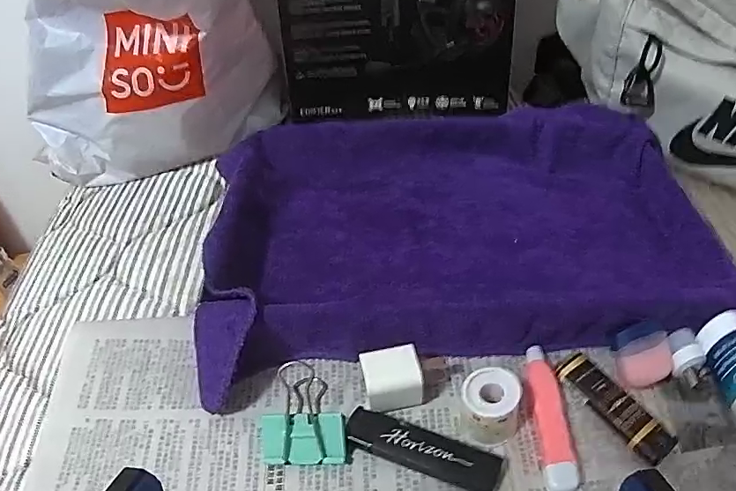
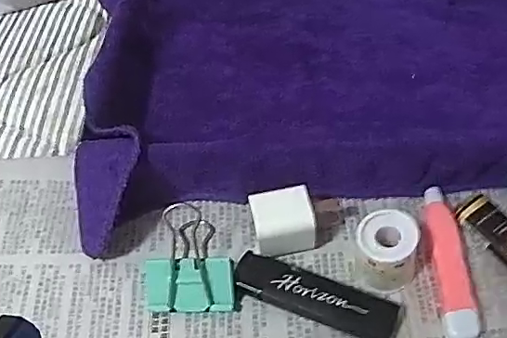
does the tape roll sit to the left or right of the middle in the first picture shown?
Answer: right
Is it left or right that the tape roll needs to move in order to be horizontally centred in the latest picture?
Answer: left
